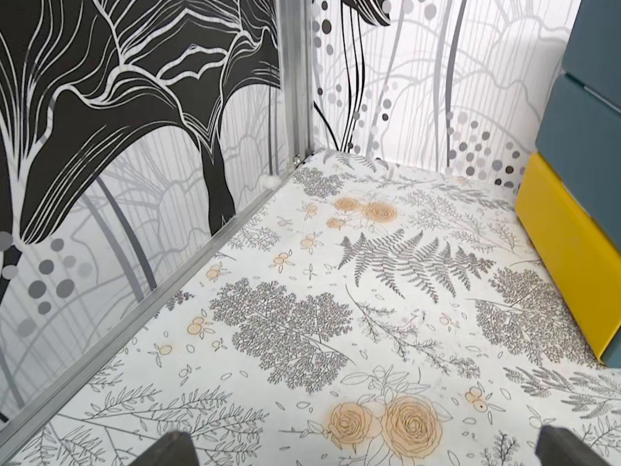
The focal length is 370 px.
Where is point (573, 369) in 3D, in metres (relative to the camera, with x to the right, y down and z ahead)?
(0.198, 0.097, 0.253)

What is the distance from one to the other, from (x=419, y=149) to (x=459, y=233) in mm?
174

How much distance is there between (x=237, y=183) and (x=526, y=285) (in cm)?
35.3

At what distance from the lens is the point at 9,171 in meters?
0.269

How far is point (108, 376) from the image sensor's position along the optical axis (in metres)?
0.273

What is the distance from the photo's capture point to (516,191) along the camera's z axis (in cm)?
44.3

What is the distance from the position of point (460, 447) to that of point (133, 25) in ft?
1.236

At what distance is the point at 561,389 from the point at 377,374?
0.432 feet

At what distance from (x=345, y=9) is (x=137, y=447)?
1.571ft

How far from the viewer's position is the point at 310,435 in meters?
0.232

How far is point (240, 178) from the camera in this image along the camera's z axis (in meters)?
0.491

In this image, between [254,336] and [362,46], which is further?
[362,46]

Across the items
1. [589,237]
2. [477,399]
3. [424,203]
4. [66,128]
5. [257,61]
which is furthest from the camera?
[257,61]

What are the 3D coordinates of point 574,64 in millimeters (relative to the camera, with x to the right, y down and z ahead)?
(237, -142, 303)

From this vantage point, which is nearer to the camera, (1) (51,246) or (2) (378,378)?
(2) (378,378)

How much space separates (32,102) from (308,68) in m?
0.347

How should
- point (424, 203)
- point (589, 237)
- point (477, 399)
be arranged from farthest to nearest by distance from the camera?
point (424, 203) > point (589, 237) > point (477, 399)

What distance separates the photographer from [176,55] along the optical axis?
1.183 feet

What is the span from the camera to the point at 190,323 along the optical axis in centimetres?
30.5

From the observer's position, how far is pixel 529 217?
368 mm

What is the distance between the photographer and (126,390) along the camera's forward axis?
0.864 ft

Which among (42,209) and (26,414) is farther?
(42,209)

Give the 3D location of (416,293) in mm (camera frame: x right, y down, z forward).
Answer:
(95, 50, 317)
